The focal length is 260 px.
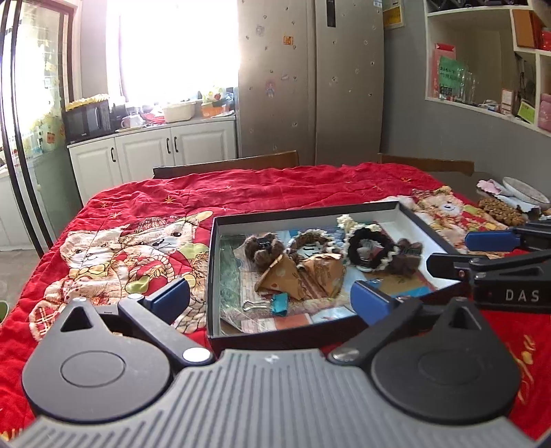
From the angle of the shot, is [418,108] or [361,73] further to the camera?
[361,73]

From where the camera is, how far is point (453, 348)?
0.05 meters

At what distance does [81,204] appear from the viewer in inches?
71.42

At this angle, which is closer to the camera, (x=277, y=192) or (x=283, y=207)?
(x=283, y=207)

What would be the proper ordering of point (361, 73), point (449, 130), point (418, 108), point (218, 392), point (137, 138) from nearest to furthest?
point (218, 392) → point (449, 130) → point (418, 108) → point (361, 73) → point (137, 138)

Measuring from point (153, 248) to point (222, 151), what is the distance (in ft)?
4.82

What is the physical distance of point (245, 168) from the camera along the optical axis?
31.27 inches

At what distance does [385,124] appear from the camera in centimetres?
151.9

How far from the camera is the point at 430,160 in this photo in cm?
83.9

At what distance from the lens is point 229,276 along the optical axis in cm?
30.7

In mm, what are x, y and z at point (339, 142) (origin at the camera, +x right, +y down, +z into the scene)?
(406, -471, 1483)

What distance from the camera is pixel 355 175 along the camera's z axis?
2.049 ft

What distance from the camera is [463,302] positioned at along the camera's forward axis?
0.08 meters

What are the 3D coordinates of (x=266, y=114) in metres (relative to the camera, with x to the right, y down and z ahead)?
(-0.038, -0.580, 1.345)

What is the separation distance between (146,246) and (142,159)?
1.55 meters

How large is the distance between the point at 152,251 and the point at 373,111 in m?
1.53

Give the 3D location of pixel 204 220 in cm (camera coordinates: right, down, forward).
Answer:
(-12.1, 0.2, 44.4)

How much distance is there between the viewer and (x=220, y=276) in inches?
12.13

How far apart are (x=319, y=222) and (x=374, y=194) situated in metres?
0.20

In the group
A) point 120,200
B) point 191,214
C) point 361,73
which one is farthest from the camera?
point 361,73

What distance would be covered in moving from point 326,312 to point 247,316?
84 millimetres

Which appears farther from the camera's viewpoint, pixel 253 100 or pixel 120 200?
pixel 253 100

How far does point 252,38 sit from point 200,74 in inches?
35.88
